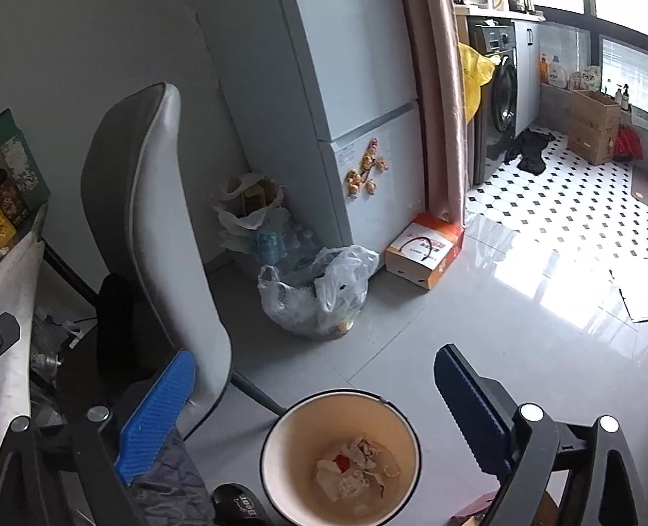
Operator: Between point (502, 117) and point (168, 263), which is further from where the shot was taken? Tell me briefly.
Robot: Point (502, 117) sits farther back.
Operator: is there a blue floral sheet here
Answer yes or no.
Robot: no
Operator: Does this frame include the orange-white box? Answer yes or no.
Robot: yes
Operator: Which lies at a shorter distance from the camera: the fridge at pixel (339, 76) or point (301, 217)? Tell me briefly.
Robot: The fridge at pixel (339, 76).
